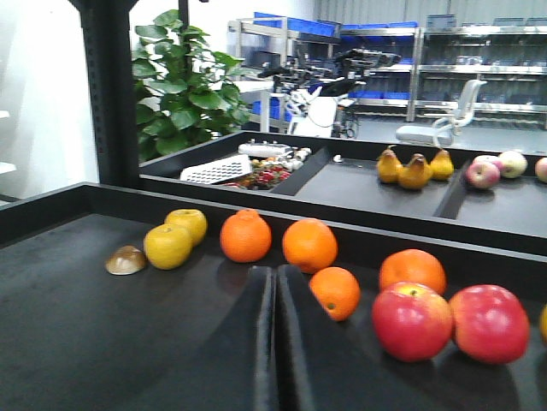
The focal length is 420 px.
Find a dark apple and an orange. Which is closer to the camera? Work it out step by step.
Dark apple: pixel (413, 321), depth ≈ 49.4 cm
Orange: pixel (335, 287), depth ≈ 58.2 cm
Compare the depths: 49.4 < 58.2
Closer to the camera: dark apple
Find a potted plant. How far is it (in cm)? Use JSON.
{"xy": [191, 103], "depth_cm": 234.9}
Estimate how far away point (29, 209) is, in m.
0.872
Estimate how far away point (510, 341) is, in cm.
48.3
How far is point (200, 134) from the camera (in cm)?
246.4
